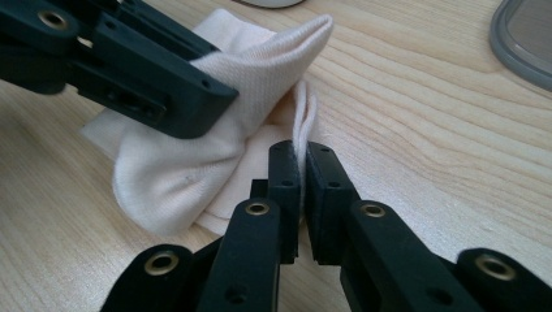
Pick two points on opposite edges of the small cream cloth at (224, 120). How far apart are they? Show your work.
True span ≈ 8.7 cm
Edges: (123, 210), (332, 24)
Span in pixels = √((332 - 123)² + (210 - 24)²) = 280 px
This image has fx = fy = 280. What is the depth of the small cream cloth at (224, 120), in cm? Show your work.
Distance from the camera = focal length · true span / span in pixels = 280 · 8.7 / 280 = 8.7 cm
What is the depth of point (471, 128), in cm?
12.3
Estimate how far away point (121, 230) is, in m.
0.110
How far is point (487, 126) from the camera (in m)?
0.122
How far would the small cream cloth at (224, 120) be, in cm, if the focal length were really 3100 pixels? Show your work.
Distance from the camera = focal length · true span / span in pixels = 3100 · 8.7 / 280 = 96.3 cm
